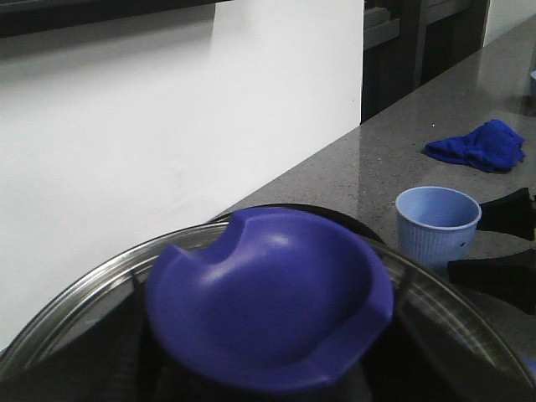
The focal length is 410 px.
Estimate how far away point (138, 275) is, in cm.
18.1
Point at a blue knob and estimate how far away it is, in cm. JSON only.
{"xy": [269, 301], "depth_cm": 9.6}
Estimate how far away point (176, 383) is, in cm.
8.4
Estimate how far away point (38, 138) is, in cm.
40.8
